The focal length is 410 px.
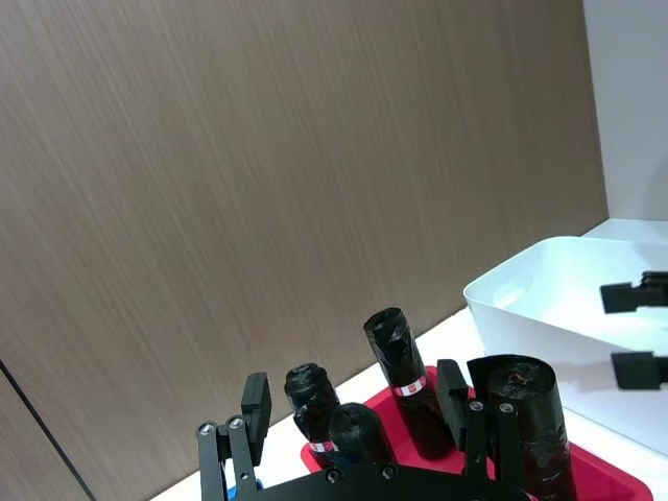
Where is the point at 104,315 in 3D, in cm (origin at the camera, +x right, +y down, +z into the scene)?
(-26.4, 8.1, 46.8)

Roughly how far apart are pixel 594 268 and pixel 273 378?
457 millimetres

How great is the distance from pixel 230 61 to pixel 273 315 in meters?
0.33

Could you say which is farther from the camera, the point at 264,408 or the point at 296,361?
the point at 296,361

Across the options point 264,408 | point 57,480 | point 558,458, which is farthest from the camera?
point 57,480

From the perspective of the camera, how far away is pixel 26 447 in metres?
0.45

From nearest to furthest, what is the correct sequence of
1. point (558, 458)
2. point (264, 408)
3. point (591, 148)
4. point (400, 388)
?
point (264, 408)
point (558, 458)
point (400, 388)
point (591, 148)

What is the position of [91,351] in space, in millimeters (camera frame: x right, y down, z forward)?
(-279, 121, 465)

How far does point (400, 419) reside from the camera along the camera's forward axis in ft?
1.48

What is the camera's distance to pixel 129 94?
1.499ft

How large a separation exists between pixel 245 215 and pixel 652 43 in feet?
2.30

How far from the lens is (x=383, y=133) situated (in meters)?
0.59

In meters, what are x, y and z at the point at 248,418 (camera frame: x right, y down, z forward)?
(-0.033, 0.066, 0.156)

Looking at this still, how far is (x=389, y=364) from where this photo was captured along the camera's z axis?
0.41 m

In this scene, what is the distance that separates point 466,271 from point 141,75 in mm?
552

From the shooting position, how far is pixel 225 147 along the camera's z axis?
1.662 ft

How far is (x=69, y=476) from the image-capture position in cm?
46.6

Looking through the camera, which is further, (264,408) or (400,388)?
(400,388)

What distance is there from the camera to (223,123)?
1.647ft

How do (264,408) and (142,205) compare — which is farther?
(142,205)

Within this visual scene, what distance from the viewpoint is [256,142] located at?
0.52 m

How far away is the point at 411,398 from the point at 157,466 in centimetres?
33.8

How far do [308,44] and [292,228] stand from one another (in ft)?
0.79
